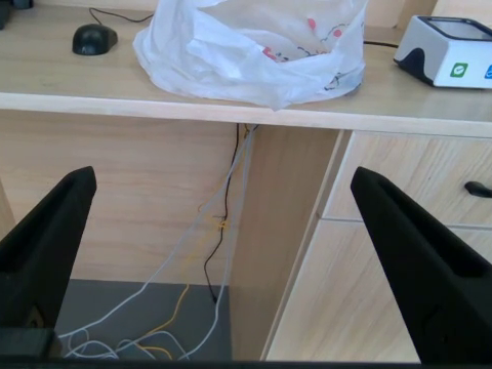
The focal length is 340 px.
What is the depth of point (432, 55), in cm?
44.4
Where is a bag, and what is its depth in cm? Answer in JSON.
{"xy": [254, 46], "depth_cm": 26.7}
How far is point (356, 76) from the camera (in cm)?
38.1
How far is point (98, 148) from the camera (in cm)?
94.7
